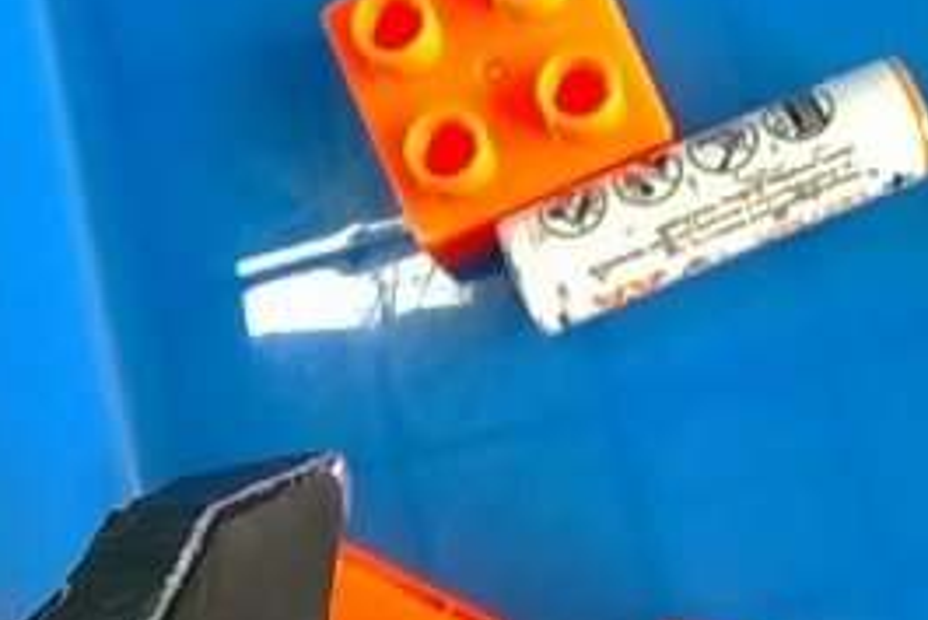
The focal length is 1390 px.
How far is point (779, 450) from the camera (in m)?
0.153
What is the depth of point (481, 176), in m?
0.142
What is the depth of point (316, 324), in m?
0.158
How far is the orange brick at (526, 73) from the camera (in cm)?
14.8
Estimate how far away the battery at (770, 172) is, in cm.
14.7
